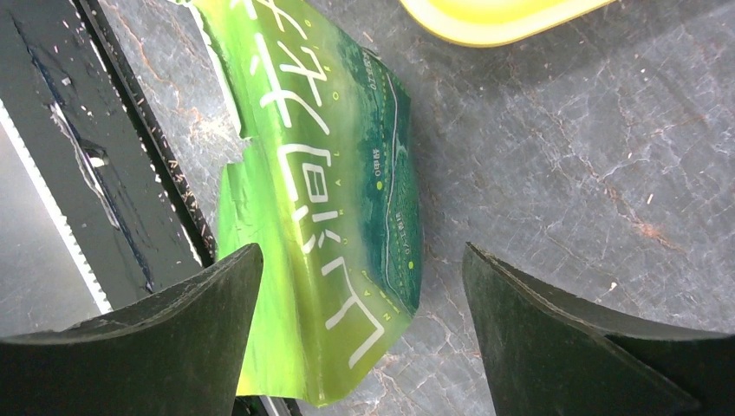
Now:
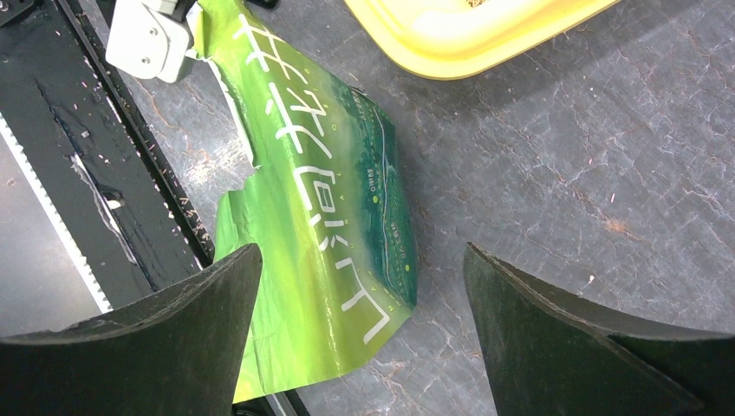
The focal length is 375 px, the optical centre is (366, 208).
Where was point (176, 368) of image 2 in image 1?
on the gripper
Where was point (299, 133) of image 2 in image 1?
[289, 102]
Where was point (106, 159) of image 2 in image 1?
[89, 112]
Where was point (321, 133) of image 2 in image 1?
[319, 102]
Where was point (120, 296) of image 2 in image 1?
[102, 261]
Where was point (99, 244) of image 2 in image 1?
[80, 204]
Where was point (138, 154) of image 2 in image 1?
[124, 109]
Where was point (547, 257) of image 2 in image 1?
[566, 259]
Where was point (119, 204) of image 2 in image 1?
[102, 163]
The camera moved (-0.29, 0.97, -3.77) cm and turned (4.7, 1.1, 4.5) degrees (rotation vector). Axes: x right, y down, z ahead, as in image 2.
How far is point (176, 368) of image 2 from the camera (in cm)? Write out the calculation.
Same point in image 1: it moves with the camera, so can't triangulate
Estimated depth: about 8.3 cm
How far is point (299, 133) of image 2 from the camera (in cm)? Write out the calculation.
Same point in image 1: (289, 102)
Lens distortion: small
Without the rotation = (289, 102) rotated by (-4.7, -1.1, -4.5) degrees = (276, 141)
Disparity in x = 276 - 299 = -23 px
Pixels from centre = 276 - 366 = -90 px
Depth = (focal length * move right - pixels from centre * move ahead) / disparity = (375 * (-0.29) - (-90) * (-3.77)) / (-23) = (-108.75 - 339.3) / (-23) = -448.05 / (-23) = 19.5 cm
